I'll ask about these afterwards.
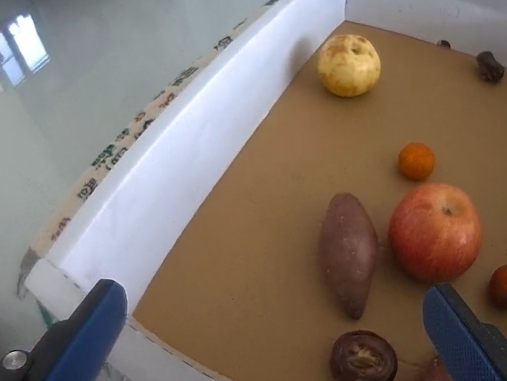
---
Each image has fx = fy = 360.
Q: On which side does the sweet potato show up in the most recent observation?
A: right
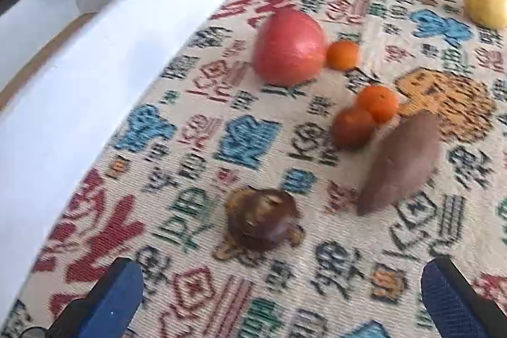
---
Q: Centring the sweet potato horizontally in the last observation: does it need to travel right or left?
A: left
